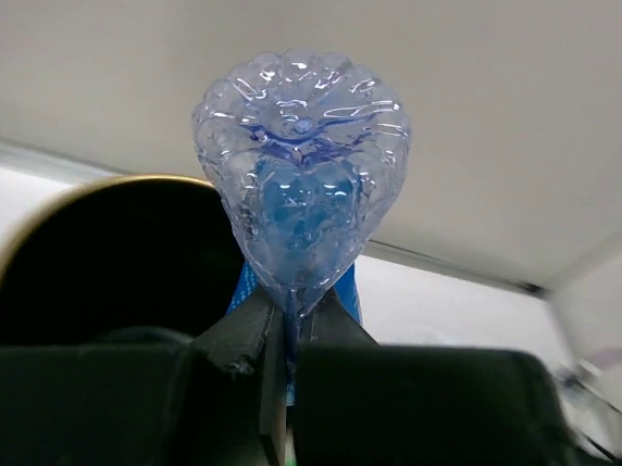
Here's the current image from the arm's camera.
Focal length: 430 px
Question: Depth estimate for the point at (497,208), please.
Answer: 73.2 centimeters

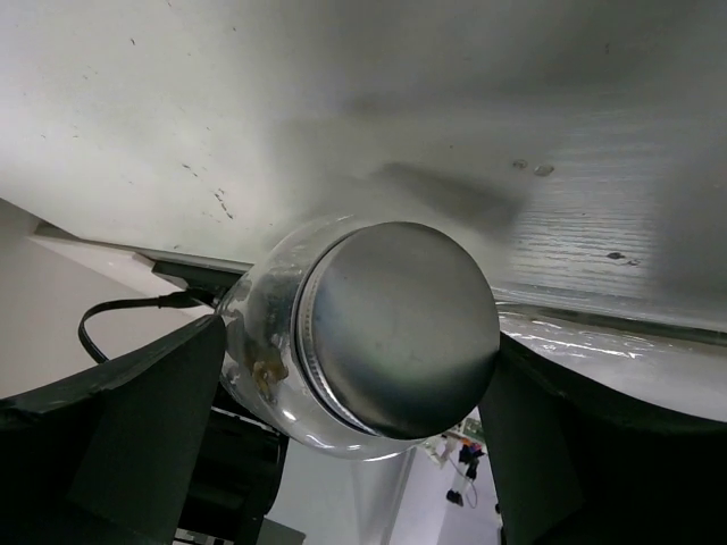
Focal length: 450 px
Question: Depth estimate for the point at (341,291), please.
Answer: 9.8 centimeters

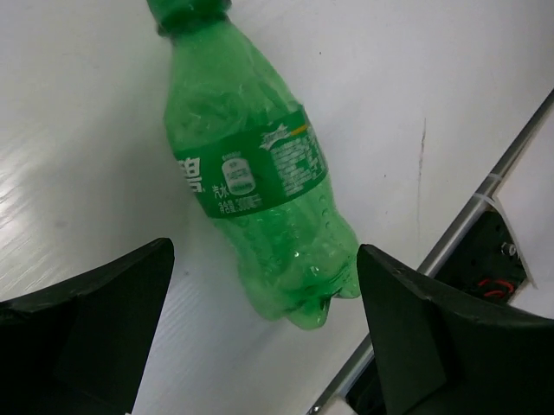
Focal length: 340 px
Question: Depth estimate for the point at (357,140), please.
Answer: 22.1 centimeters

